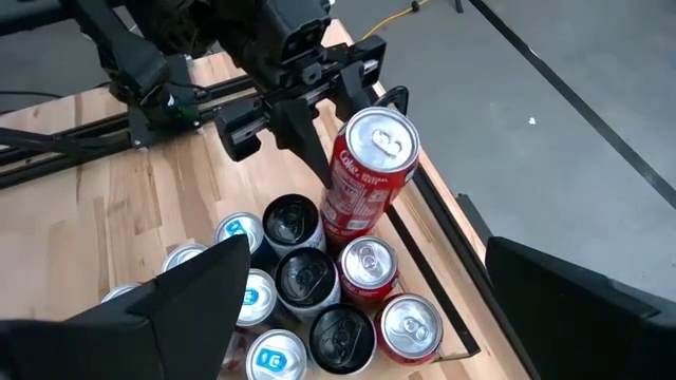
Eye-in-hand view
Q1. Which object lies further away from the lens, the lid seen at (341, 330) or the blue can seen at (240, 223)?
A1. The blue can

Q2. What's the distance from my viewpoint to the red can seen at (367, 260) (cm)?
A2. 33.9 cm

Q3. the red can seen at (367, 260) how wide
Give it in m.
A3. 0.064 m

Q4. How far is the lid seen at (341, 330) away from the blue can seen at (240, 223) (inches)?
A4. 5.9 in

